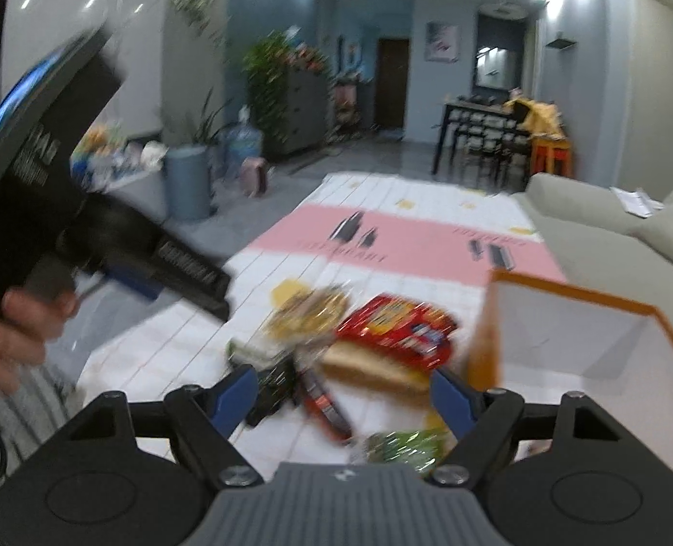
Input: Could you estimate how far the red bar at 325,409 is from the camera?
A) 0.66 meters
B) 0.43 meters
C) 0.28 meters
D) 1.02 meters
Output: C
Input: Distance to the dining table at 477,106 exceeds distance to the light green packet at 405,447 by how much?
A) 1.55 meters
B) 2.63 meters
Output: B
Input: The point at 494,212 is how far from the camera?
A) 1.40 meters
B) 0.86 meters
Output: B
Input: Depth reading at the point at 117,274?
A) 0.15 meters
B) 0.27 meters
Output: A
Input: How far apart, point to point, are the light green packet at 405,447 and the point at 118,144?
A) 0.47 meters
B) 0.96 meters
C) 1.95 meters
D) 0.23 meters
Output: C
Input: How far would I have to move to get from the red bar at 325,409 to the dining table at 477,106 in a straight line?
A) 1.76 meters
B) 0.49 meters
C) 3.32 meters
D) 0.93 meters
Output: C
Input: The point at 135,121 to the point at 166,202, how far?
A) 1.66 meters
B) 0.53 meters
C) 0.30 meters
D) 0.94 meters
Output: B
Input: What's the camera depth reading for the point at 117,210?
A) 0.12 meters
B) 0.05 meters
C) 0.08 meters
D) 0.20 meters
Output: A
